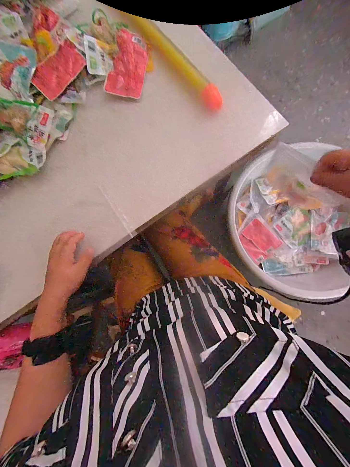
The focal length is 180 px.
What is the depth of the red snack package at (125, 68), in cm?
38.4
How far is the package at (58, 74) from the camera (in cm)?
37.9
